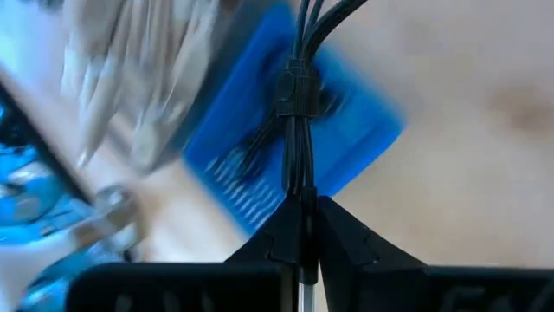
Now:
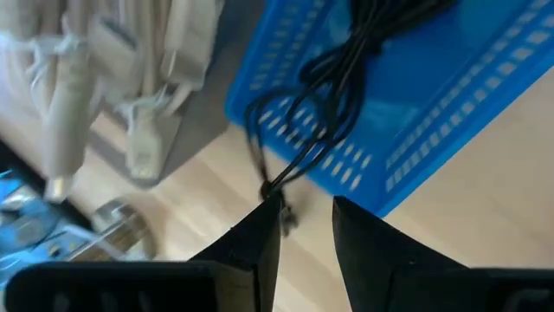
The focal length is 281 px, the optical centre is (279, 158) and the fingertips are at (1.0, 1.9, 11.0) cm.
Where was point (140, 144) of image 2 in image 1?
[143, 138]
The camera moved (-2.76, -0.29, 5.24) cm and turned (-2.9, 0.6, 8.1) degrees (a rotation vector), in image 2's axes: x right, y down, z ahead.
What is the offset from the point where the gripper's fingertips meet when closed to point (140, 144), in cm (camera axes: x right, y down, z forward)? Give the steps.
Match in image 1: (143, 138)
Lens distortion: small
With the camera's turn undone = (143, 138) rotated by (2.9, -0.6, -8.1) degrees = (136, 143)
Parallax in x = 136 − 140 = -4 px, too small to triangulate
Depth ≈ 15.8 cm
Right of the camera = (x − centre x) × depth ÷ focal length = (140 − 279) × 15.8 ÷ 281 = -7.8 cm
Down from the camera = (y − centre y) × depth ÷ focal length = (144 − 158) × 15.8 ÷ 281 = -0.8 cm
Offset = (right, down, depth) − fingertips = (-7.8, -0.8, 15.8) − (1.0, 1.9, 11.0) = (-8.8, -2.7, 4.8) cm
Between the fingers? no
